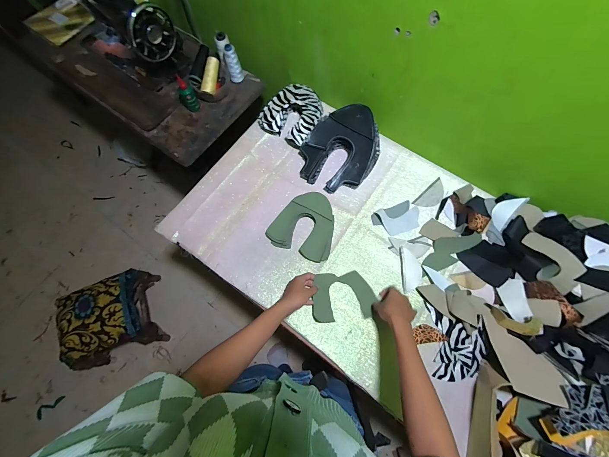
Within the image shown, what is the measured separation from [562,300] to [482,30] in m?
0.566

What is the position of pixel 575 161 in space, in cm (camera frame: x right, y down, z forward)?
(55.8, -13.7, 55.8)

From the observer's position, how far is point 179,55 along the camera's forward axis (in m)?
0.871

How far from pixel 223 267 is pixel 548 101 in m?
0.781

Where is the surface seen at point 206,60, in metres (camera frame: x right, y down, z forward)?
(-0.308, -0.529, 0.856)

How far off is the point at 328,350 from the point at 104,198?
177.7 cm

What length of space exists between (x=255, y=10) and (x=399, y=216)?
2.308 ft

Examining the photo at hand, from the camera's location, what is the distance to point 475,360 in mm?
615

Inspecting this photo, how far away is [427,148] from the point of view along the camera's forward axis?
0.770 metres

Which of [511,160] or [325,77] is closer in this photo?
[511,160]

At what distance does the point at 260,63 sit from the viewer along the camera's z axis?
0.902 metres

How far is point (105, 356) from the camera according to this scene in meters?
1.349

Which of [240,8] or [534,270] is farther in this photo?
[240,8]

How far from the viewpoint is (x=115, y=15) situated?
2.779 ft

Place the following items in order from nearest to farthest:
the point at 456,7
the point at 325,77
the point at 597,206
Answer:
the point at 456,7, the point at 597,206, the point at 325,77

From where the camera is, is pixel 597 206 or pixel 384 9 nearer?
pixel 384 9

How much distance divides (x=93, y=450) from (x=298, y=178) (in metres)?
0.676

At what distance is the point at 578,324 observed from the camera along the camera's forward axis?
1.922ft

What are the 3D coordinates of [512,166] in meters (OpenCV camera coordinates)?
(0.499, -0.150, 0.651)

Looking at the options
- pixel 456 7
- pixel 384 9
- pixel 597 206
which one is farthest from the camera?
pixel 597 206

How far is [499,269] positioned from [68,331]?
4.838ft

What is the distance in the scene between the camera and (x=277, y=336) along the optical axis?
4.486 feet

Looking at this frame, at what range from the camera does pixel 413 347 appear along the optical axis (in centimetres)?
48.9
